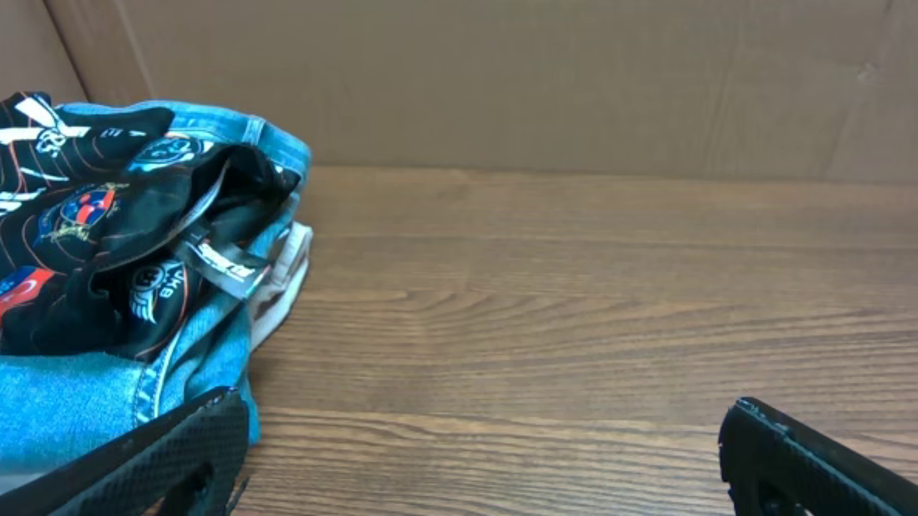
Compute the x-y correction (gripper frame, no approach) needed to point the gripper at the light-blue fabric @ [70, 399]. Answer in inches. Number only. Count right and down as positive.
-7.2, 3.4

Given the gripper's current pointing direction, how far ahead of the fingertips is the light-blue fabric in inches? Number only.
3.6

